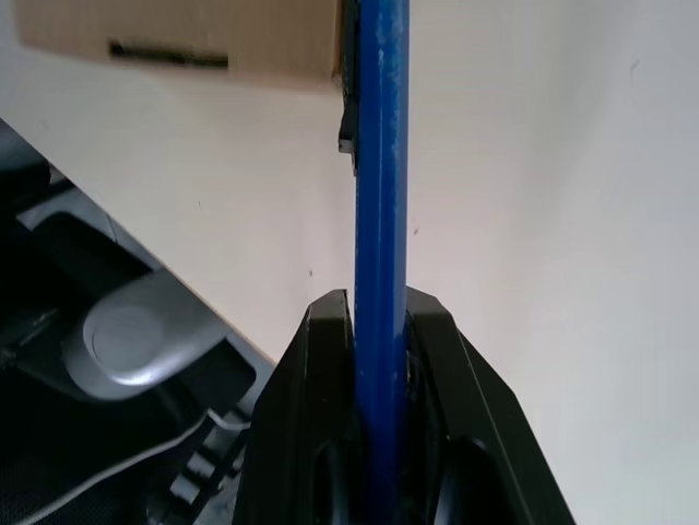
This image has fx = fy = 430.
Who's closer to the camera, the spot at (x=338, y=300) or the spot at (x=490, y=407)?
Answer: spot at (x=490, y=407)
If I drew a straight line from the spot at (x=490, y=407) to the spot at (x=568, y=150), how long would it be? (Unit: centimeters) Just the number.
Answer: 13.3
If you measured straight from the spot at (x=399, y=505) to the spot at (x=96, y=306) with a ruler, what would you get? (Unit: centimeters) Just the number.
Answer: 38.8
How far from the spot at (x=375, y=433) is the spot at (x=338, y=300)? (Unit: centimeters) Just the number.
Answer: 2.9
distance camera the spot at (x=96, y=306)
(Unit: centimeters) Just the number.
Answer: 37.9
What's the range from the camera to the spot at (x=568, y=150)? (Unit: centimeters) Just the number.
Answer: 16.0
Can you tell if the spot at (x=375, y=433) is more than 3 cm away from the camera?
Answer: Yes
Of the spot at (x=289, y=286) and the spot at (x=399, y=505), which is a longer way from the camera?
Answer: spot at (x=289, y=286)
